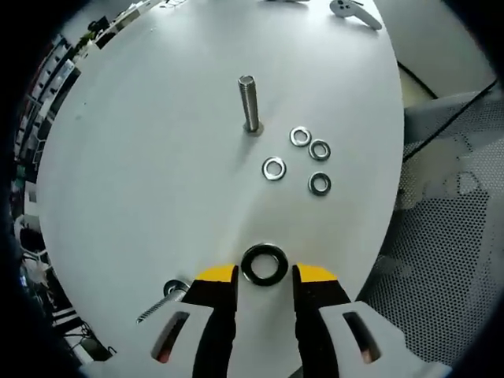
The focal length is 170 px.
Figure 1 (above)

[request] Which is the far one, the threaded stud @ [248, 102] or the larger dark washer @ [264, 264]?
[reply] My answer is the larger dark washer.
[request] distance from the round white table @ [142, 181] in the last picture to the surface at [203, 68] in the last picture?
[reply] Roughly 15.1 centimeters.
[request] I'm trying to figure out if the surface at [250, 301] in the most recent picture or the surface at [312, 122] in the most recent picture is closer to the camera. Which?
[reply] The surface at [250, 301] in the most recent picture, by the look of it.
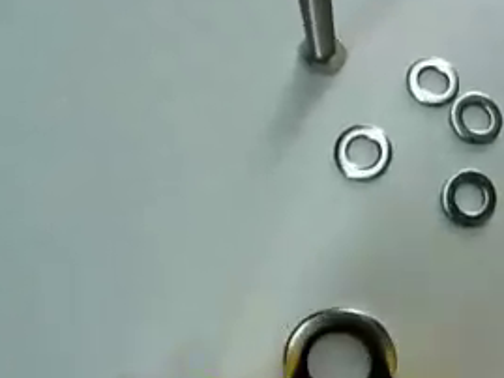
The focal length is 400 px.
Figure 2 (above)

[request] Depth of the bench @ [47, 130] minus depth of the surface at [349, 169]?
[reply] The bench @ [47, 130] is 3.8 centimeters farther back.
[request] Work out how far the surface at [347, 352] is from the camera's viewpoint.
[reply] The depth is 11.9 centimeters.
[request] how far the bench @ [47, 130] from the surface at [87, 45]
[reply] About 4.3 centimeters, straight-line.
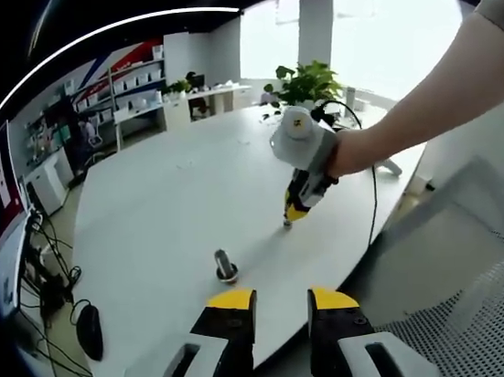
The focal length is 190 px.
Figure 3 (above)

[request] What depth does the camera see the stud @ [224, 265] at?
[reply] I'd estimate 26.8 centimeters.
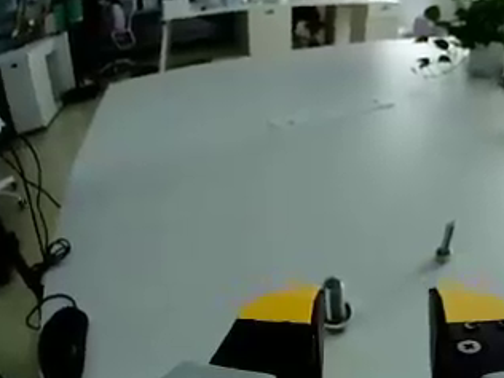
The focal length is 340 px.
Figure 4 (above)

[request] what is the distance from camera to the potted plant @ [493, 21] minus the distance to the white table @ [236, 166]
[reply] The potted plant @ [493, 21] is 11.2 centimeters farther back.
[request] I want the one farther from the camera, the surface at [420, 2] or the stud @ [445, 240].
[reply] The surface at [420, 2] is deeper.
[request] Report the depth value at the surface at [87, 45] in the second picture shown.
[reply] Its depth is about 17.2 centimeters.
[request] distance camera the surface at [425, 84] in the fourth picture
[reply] The camera is 80.8 centimeters from the surface at [425, 84] in the fourth picture.
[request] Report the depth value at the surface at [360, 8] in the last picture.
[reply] It's about 302.8 centimeters away.
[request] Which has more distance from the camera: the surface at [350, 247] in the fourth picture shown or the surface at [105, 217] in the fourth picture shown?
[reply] The surface at [105, 217] in the fourth picture shown is further.
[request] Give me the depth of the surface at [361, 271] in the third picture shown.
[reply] The depth is 27.7 centimeters.
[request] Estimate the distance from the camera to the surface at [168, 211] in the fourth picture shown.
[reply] The depth is 51.1 centimeters.
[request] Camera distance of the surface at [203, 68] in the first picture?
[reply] Roughly 15.3 centimeters from the viewpoint.
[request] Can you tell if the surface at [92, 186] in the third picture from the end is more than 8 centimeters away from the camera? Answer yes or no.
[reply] Yes.
